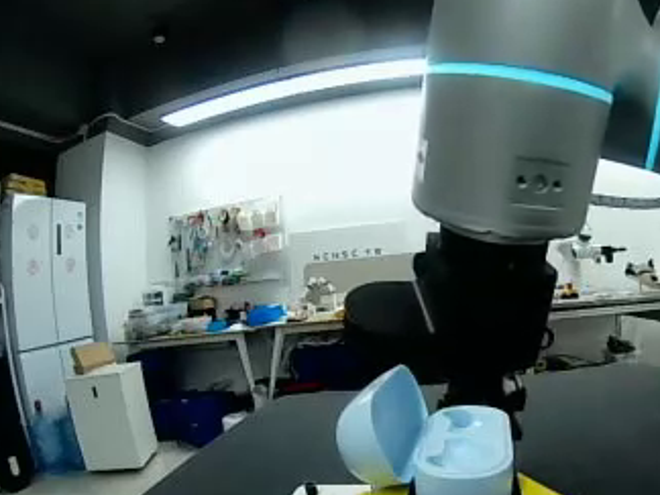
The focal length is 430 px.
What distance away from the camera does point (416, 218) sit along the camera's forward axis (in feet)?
10.317

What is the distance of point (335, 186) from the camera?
336.5 cm

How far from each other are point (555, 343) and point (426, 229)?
1243 millimetres

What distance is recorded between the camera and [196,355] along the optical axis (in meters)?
3.361

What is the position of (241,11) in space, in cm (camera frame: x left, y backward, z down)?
(85.2, -306.3, -187.8)

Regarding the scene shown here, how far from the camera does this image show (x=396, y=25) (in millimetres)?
2895

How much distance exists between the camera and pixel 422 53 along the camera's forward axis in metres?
2.801

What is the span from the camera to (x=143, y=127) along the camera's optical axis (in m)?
3.807

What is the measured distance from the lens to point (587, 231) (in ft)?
7.614

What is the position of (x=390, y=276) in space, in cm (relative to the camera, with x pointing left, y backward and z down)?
(-43.8, -310.8, 20.8)

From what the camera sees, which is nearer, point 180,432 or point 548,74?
point 548,74

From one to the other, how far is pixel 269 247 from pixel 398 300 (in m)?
3.240

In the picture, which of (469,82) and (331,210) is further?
(331,210)

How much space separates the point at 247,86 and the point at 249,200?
36.60 inches

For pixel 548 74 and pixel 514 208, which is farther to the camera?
pixel 514 208

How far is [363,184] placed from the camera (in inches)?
129.78

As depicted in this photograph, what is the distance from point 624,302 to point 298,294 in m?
2.310

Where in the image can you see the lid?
(383, 422)
